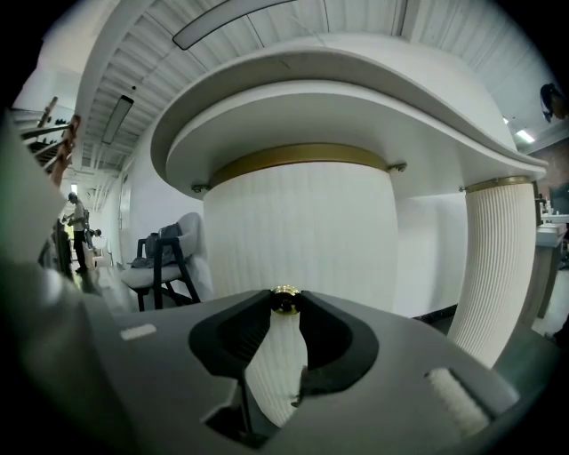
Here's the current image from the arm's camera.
Which one is deeper in the image, the brass knob at (285,300) or the spot at pixel (372,217)? The spot at pixel (372,217).
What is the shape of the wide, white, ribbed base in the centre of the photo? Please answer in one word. Cylindrical
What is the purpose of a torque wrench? A torque wrench is used to tighten a fastener to a specified torque.
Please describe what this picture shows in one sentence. The picture shows a wide-angle view from a gripper of a white table with ribbed bases and gold-coloured bands, with a chair and a standing person in the background on the left.
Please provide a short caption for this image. Gripper facing a white curved table
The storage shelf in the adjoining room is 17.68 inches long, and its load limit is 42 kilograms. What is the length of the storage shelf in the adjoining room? The storage shelf is 17.68 inches long.
